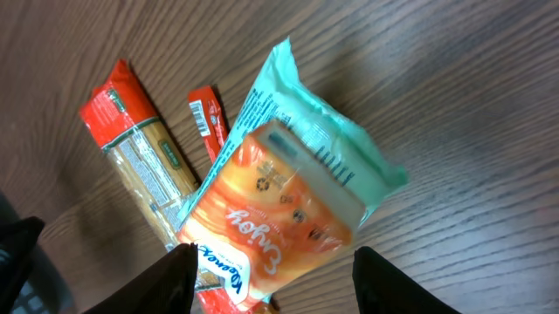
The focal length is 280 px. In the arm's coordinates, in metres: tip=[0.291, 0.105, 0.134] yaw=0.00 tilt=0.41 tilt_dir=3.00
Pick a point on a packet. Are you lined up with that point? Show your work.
Packet: at (117, 113)
Going straight down, the gripper lands at: (287, 242)
Offset right in the image ≈ -0.218 m
Offset up in the image ≈ 0.007 m
Image right, in the arm's axes = (cos(yaw), sin(yaw)) = (cos(0.00), sin(0.00)) = (1.000, 0.000)
Image up, in the arm's axes = (-sin(yaw), cos(yaw)) = (0.000, 1.000)
Move = offset right · image right + offset up · image up = -0.218 · (1.000, 0.000) + 0.007 · (0.000, 1.000) = (-0.218, 0.007) m
Goal = tip + move = (0.291, 0.105) + (-0.218, 0.007) = (0.073, 0.112) m
Distance to move = √((-0.218)² + 0.007²) = 0.218 m
Lined up (within 0.02 m)? 0.218 ≥ 0.02, so no
